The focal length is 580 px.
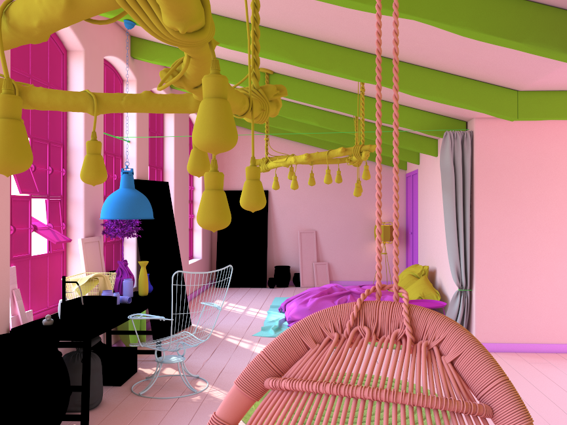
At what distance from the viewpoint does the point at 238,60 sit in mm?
7588

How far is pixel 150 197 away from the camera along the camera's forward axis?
8339mm

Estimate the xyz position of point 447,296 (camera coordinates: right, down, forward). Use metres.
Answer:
(2.51, 1.28, 8.85)

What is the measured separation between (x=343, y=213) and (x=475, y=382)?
12.3 m

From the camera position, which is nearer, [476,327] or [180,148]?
[476,327]

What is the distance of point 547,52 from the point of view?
359 cm

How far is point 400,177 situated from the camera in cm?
1325

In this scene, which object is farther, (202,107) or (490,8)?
(490,8)

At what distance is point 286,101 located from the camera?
9713 millimetres

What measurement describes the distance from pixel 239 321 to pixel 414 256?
4557 mm

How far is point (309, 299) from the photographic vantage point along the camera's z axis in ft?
29.8

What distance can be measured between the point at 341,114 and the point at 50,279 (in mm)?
5409

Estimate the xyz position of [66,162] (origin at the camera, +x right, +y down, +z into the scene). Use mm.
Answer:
(-2363, -544, 6379)

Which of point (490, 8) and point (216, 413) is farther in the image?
point (490, 8)

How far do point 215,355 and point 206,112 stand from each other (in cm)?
621

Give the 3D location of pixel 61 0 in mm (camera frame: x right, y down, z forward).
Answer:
(-443, -423, 1164)

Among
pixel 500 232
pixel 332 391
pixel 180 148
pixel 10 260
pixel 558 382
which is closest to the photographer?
pixel 332 391

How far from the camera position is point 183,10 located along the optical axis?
1.05m

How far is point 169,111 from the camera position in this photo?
94.2 inches

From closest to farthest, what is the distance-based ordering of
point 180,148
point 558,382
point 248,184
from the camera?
1. point 248,184
2. point 558,382
3. point 180,148

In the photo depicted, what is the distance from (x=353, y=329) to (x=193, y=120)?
451 inches

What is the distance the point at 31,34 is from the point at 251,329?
7697 millimetres

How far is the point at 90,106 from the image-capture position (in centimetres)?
228
